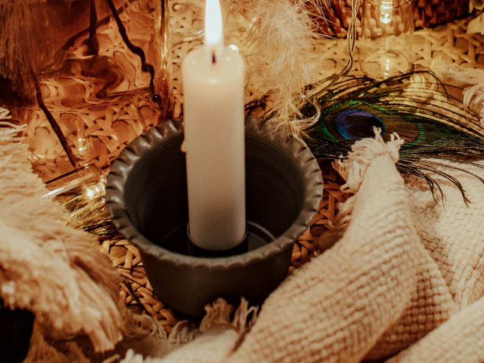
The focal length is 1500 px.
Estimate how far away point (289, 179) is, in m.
0.547
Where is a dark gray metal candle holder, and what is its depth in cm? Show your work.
Pixel: (166, 214)
Edge pixels: (114, 222), (317, 205)
Apparent size = √((317 − 114)² + (222 − 205)²) = 204 px
Actual size ≈ 7.4 cm
Depth = focal length × actual size ÷ apparent size = 1500 × 7.4 ÷ 204 = 54.4 cm
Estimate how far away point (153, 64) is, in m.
0.614
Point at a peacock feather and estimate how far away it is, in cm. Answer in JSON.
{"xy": [407, 118], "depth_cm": 62.2}
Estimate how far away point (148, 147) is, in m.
0.543
